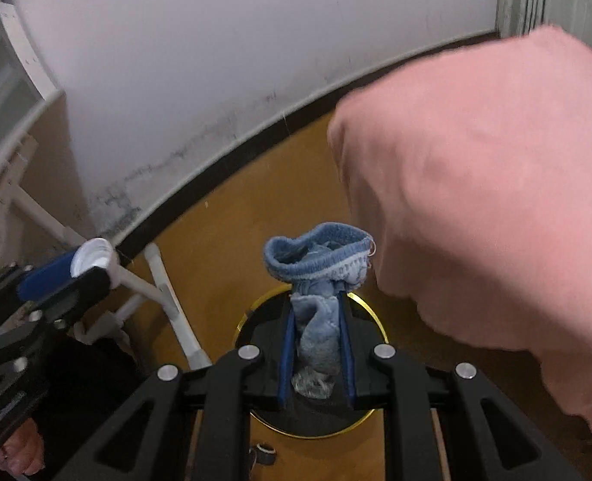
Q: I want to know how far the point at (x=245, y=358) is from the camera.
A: 0.077 meters
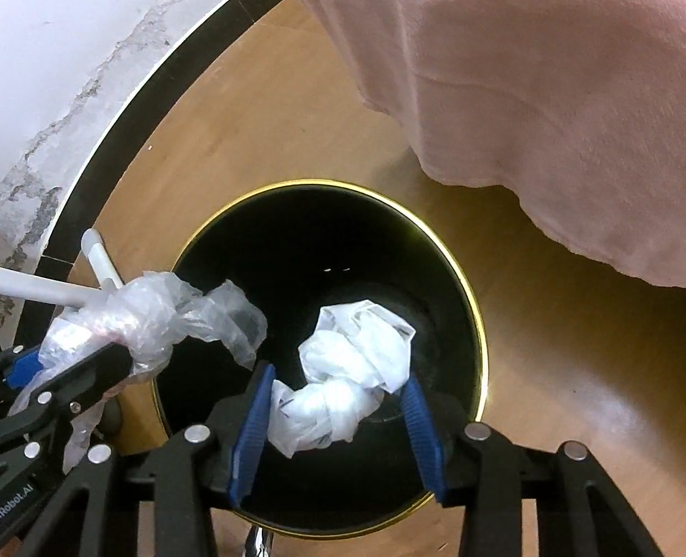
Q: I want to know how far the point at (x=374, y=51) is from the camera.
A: 0.216 meters
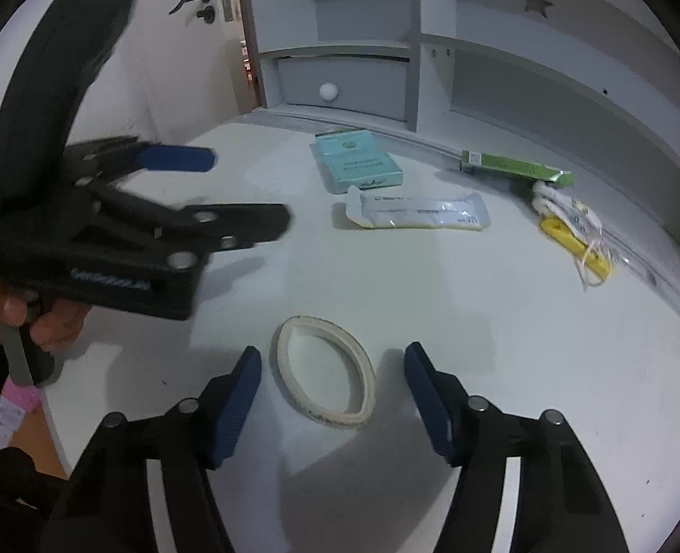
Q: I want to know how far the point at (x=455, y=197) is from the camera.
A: 0.203 meters
